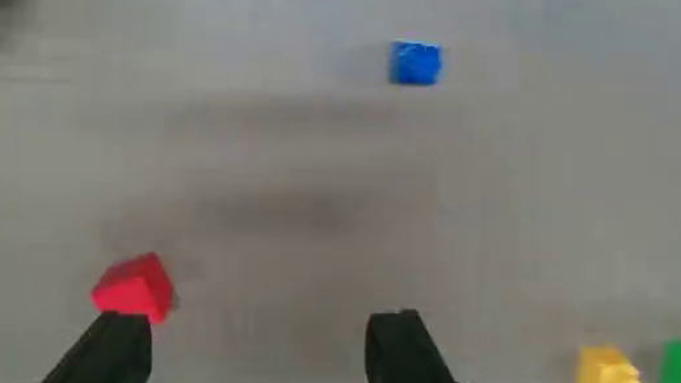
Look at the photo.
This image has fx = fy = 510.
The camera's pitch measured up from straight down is 19 degrees.
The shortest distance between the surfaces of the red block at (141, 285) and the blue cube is 10 inches.
